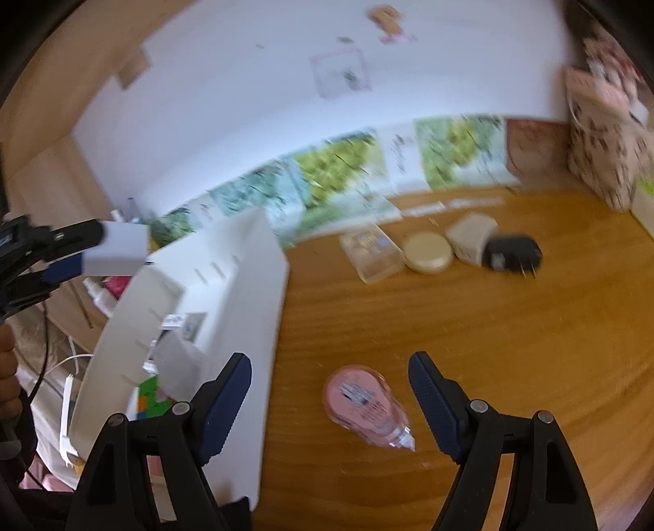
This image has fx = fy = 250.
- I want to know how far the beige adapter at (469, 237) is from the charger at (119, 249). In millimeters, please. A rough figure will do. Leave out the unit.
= 305
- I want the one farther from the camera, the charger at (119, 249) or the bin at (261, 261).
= bin
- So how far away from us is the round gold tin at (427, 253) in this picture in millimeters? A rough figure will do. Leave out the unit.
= 242
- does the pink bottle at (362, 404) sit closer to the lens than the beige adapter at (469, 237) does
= yes
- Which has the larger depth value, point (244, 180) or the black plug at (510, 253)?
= point (244, 180)
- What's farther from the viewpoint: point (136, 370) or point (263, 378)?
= point (136, 370)
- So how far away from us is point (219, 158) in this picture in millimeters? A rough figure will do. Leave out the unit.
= 354
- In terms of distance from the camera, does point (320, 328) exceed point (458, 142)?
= no
